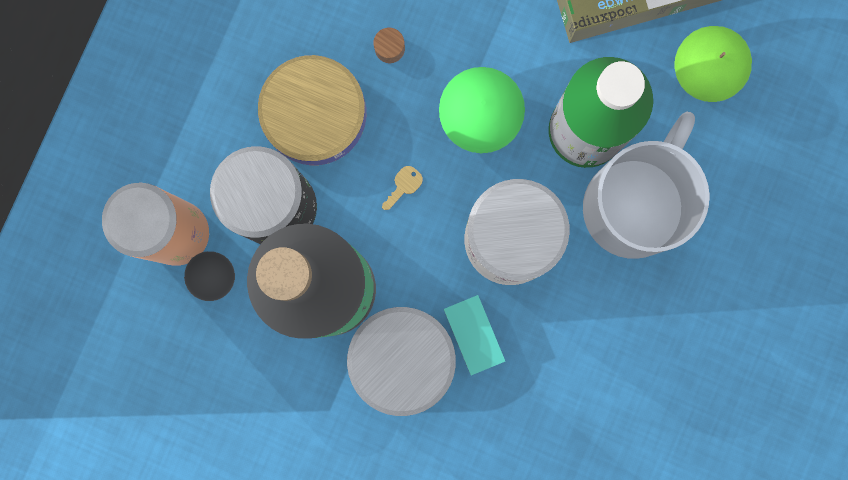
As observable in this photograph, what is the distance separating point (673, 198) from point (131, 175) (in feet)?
1.448

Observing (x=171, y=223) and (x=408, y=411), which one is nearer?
(x=171, y=223)

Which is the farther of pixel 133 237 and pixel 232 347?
pixel 232 347

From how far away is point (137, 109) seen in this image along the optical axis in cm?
100.6

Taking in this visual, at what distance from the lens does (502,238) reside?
2.905ft

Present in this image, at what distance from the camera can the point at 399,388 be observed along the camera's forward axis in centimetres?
95.3

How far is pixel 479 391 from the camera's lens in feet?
3.239

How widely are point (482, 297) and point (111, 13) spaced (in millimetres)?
385

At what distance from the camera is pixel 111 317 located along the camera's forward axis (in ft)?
3.263

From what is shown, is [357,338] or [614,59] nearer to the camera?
[614,59]

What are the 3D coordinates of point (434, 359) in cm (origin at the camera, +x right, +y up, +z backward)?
(0.8, -9.3, -95.5)

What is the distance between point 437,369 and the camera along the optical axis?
95.4 cm

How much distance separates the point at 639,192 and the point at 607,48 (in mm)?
122

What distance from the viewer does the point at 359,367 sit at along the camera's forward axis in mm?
955

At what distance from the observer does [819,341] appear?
987 millimetres

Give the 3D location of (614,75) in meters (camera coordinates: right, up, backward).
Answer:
(0.126, 0.109, -0.809)

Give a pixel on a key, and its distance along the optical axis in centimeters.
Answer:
(404,185), 99.6 centimeters

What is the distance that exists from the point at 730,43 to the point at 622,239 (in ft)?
0.605
